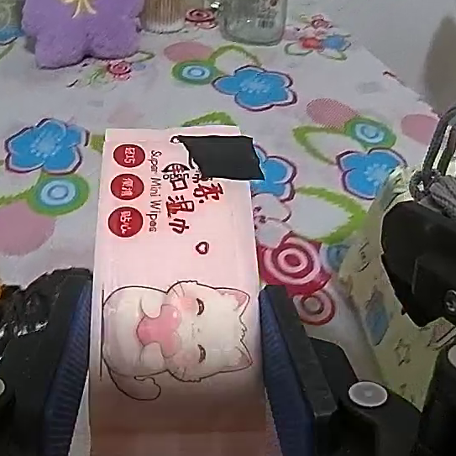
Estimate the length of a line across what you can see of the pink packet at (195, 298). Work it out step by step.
Physical span ≈ 3.8 cm
Edge pixels: (94, 298), (257, 298)
Apparent span = 257 - 94 = 163 px
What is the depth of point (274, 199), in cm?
38.6
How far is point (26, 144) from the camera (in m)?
0.447
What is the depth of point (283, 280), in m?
0.324
